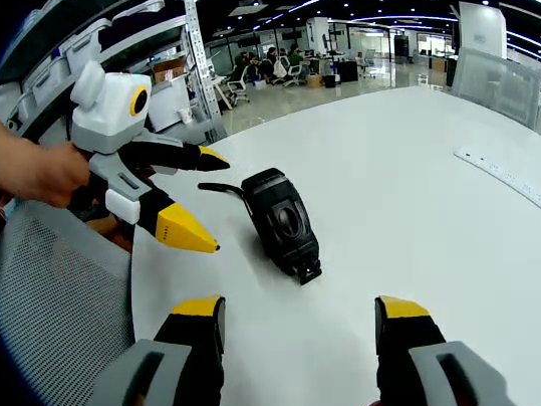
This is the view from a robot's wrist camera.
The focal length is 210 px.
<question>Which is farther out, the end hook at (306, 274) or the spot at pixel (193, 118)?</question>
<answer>spot at pixel (193, 118)</answer>
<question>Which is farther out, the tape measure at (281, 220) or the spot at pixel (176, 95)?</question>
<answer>spot at pixel (176, 95)</answer>
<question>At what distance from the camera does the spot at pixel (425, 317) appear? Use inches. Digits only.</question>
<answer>2.6</answer>
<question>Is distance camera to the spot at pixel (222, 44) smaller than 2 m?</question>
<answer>No.</answer>
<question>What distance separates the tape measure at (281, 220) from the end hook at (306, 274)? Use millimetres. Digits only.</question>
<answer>57</answer>
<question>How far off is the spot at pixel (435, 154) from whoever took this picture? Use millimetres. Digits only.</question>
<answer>297</answer>
